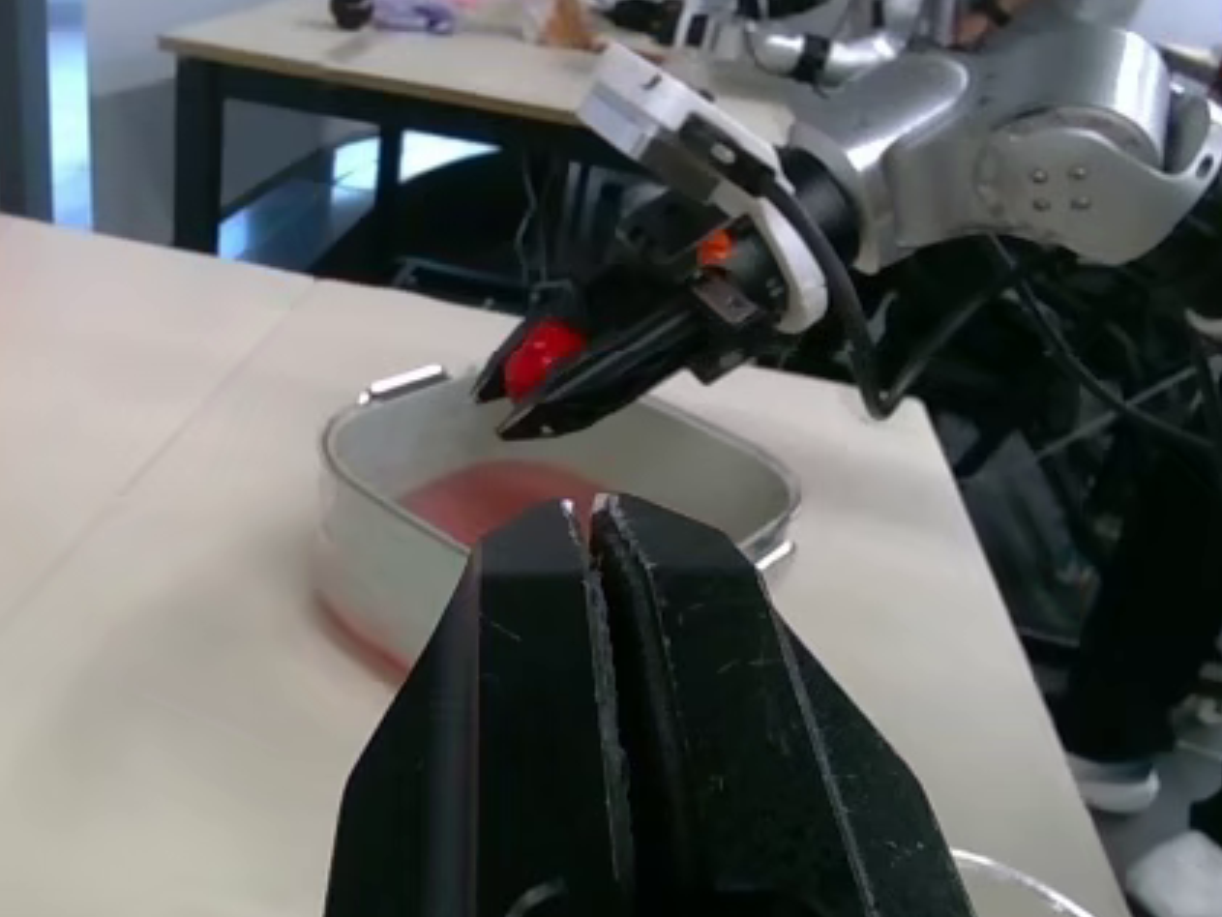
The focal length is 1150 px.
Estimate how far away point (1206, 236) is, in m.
0.342
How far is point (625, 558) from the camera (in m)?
0.080
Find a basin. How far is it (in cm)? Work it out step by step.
Position in the image: (375, 517)
Edge pixels: (318, 542), (738, 437)
Span in pixels = sqrt((738 - 318)^2 + (542 - 437)^2) = 433 px
Real span ≈ 14.8 cm
Distance = focal length * real span / span in pixels = 1150 * 14.8 / 433 = 39.3 cm
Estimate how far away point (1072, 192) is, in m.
0.346
